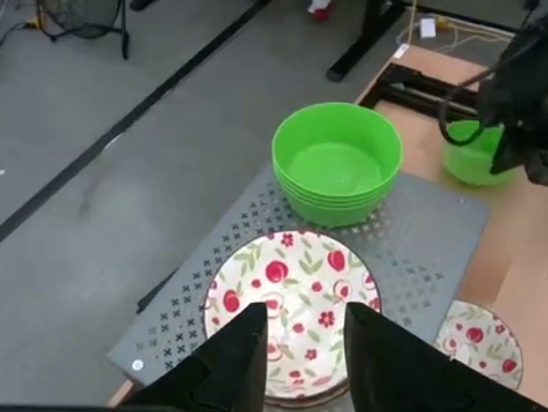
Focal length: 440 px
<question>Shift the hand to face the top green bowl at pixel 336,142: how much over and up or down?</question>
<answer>62 mm to the right; 3 mm up</answer>
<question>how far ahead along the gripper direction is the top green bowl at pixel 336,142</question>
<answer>around 377 mm</answer>
